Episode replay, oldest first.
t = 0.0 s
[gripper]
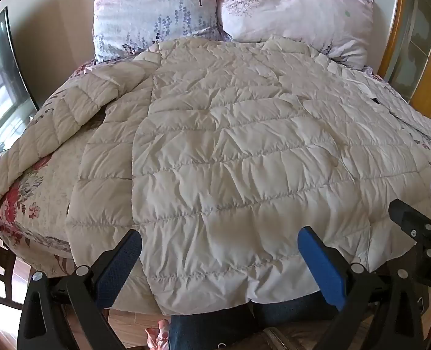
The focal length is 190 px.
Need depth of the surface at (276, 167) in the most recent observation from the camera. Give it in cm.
15.1 cm

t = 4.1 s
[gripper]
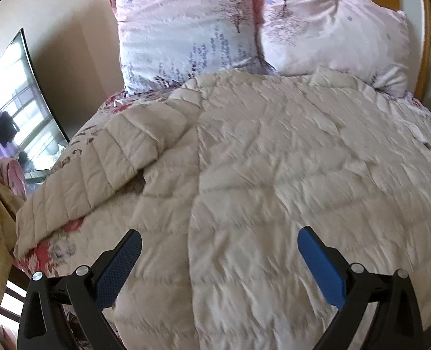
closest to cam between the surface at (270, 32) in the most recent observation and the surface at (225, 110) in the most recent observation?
the surface at (225, 110) in the most recent observation

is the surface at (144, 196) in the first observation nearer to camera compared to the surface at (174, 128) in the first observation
yes

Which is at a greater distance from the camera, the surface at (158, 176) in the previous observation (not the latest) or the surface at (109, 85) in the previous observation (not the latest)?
the surface at (109, 85) in the previous observation (not the latest)

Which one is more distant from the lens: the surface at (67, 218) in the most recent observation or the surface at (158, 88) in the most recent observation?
the surface at (158, 88) in the most recent observation

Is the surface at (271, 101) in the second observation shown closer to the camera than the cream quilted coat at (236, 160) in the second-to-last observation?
no

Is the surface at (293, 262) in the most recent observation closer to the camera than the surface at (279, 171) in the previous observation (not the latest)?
yes

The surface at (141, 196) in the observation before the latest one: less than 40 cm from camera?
yes

